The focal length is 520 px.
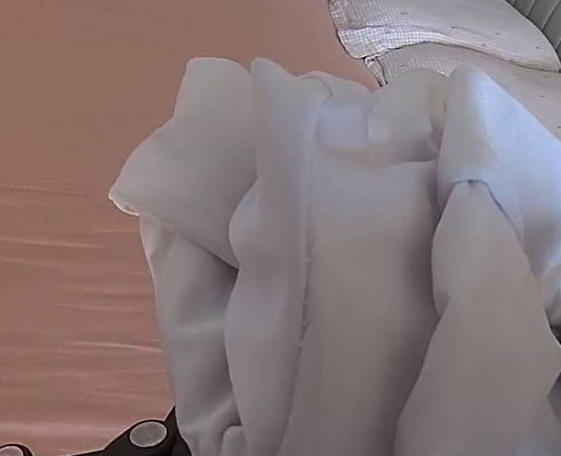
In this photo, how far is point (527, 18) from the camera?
0.885 m

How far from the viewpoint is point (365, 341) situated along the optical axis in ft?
0.266

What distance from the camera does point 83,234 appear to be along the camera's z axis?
15.11 inches

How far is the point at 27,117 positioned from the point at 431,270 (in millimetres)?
439

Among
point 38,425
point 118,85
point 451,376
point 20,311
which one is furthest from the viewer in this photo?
point 118,85

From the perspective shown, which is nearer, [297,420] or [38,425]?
[297,420]

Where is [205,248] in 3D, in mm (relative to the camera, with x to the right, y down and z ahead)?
(-14, 4, 95)

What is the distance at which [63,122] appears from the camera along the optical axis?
0.438 m

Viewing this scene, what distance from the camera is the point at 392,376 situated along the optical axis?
81 mm

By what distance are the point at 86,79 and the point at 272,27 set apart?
28.4 centimetres

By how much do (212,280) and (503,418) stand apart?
0.181 ft

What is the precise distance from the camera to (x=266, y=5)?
690 mm

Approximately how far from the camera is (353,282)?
0.083 m

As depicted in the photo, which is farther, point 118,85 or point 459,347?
point 118,85

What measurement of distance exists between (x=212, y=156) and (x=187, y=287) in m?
0.025

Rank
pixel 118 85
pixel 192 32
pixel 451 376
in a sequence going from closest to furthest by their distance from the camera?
pixel 451 376 → pixel 118 85 → pixel 192 32

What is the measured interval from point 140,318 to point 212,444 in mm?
296

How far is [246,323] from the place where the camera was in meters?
0.083

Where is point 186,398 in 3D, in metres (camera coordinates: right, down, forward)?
(-0.017, 0.029, 0.086)

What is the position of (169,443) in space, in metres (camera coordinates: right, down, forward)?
(-0.020, 0.036, 0.082)

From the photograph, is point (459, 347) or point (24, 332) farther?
point (24, 332)

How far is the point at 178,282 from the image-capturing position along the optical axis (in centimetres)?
9.5

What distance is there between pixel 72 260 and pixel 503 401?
1.150 ft
